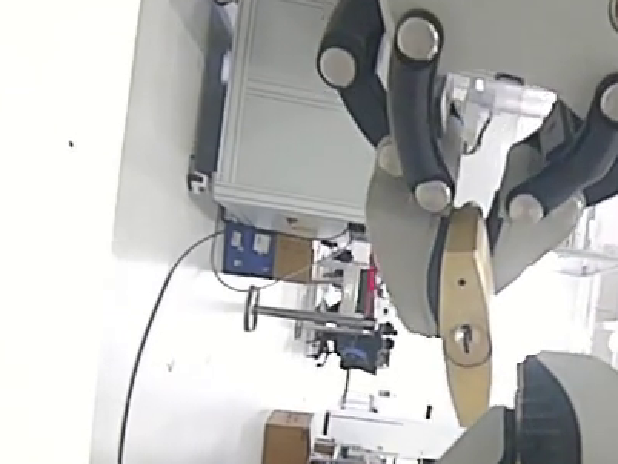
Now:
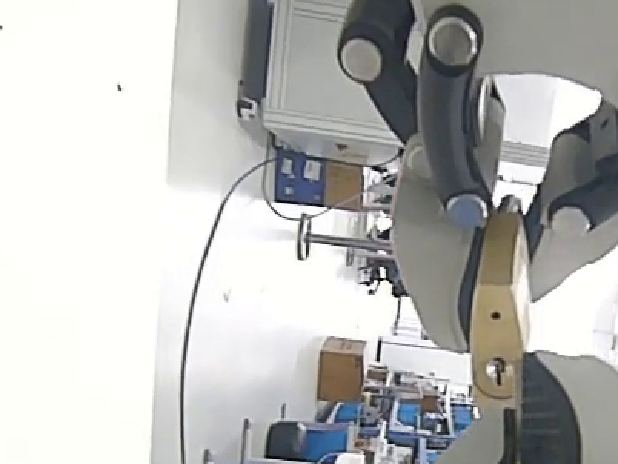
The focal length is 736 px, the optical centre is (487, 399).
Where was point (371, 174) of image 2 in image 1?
[320, 248]
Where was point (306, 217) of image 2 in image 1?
[255, 289]
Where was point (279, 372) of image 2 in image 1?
[222, 445]
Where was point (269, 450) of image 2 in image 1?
out of view
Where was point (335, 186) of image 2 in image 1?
[285, 259]
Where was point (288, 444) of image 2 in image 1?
out of view
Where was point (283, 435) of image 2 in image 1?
out of view
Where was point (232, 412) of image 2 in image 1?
out of view
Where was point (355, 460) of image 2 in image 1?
out of view
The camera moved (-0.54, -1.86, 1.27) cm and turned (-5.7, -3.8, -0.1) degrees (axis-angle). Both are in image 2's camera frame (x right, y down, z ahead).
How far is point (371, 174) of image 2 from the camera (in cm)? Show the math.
In image 1: (320, 248)
Lens distortion: small
With the camera's turn undone = (320, 248) rotated by (5.7, 3.8, 0.1) degrees = (367, 172)
Disparity in x = 367 - 371 = -4 px, too small to triangulate
Estimated depth ≈ 409.0 cm
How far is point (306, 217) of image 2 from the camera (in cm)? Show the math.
In image 1: (255, 289)
Lens distortion: small
With the camera's turn undone = (255, 289) rotated by (5.7, 3.8, 0.1) degrees = (304, 215)
Disparity in x = 304 - 306 = -2 px, too small to triangulate
Estimated depth ≈ 479.4 cm
